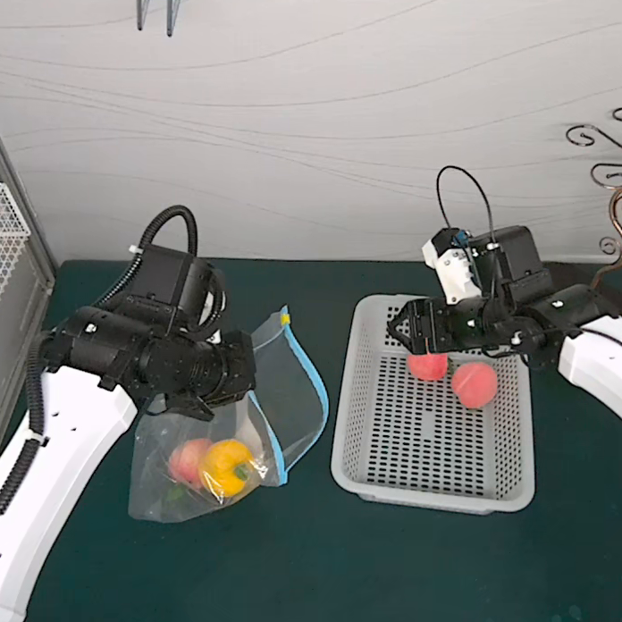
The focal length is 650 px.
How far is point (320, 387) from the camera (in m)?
0.822
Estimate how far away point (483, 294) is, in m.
0.699
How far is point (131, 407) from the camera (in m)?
0.508
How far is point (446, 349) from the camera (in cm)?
76.4
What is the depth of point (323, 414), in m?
0.817
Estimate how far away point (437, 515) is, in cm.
92.4
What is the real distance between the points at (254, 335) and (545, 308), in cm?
41.0
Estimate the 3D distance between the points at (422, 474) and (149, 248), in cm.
55.9
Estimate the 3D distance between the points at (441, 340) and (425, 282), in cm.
7.3
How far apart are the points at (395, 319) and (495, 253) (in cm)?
18.6
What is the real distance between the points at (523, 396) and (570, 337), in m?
0.362
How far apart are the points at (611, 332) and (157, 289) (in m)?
0.405
